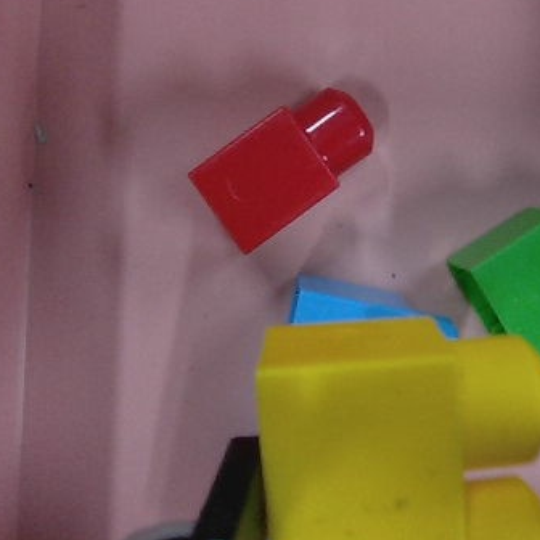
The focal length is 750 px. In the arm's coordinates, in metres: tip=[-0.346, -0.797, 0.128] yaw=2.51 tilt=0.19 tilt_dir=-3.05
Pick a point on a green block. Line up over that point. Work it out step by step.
Green block: pixel (531, 275)
Spot straight below the gripper: (430, 464)
Gap right in the image ~ 0.053 m
Gap up in the image ~ 0.031 m
Image right, in the arm's axes = (cos(yaw), sin(yaw)) = (cos(2.51), sin(2.51)) = (-0.807, 0.590)
Image up, in the arm's axes = (-sin(yaw), cos(yaw)) = (-0.590, -0.807)
Move = gap right * image right + gap up * image up = 0.053 * (-0.807, 0.590) + 0.031 * (-0.590, -0.807) = (-0.061, 0.006) m
Target = tip + move = (-0.346, -0.797) + (-0.061, 0.006) = (-0.407, -0.791) m
Distance to move = sqrt((-0.061)**2 + 0.006**2) = 0.061 m
Lined up to begin with (within 0.02 m)? 0.061 >= 0.02, so no
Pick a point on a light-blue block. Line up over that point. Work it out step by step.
Light-blue block: pixel (323, 299)
Spot straight below the gripper: (430, 464)
Gap right in the image ~ -0.016 m
Gap up in the image ~ 0.025 m
Image right, in the arm's axes = (cos(yaw), sin(yaw)) = (cos(2.51), sin(2.51)) = (-0.807, 0.590)
Image up, in the arm's axes = (-sin(yaw), cos(yaw)) = (-0.590, -0.807)
Move = gap right * image right + gap up * image up = -0.016 * (-0.807, 0.590) + 0.025 * (-0.590, -0.807) = (-0.002, -0.030) m
Target = tip + move = (-0.346, -0.797) + (-0.002, -0.030) = (-0.348, -0.827) m
Distance to move = sqrt((-0.002)**2 + (-0.030)**2) = 0.030 m
Lined up to begin with (within 0.02 m)? 0.030 >= 0.02, so no
